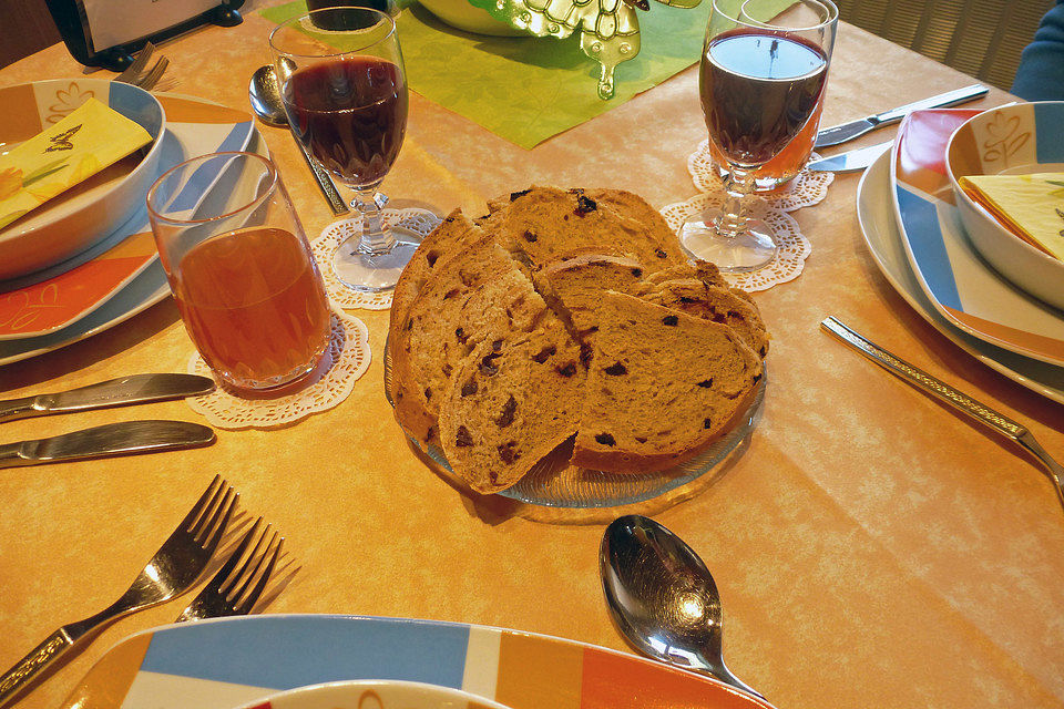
greater camera distance (the stemmed wine glass at (349, 122), the silver spoon at (663, 597)) = the stemmed wine glass
range to the tall glass of juice at (241, 271) = 40.3 cm
the bread slice at (575, 228) vs pixel (610, 349) farther = the bread slice at (575, 228)
pixel (641, 474)-pixel (23, 121) closer to camera = pixel (641, 474)
the stemmed wine glass at (349, 122) to the tall glass of juice at (241, 271) straight line = 11.4 cm
pixel (462, 369) depth (from camera) = 39.1 cm
distance between pixel (641, 474) and the bread slice at (575, 228) = 14.4 cm
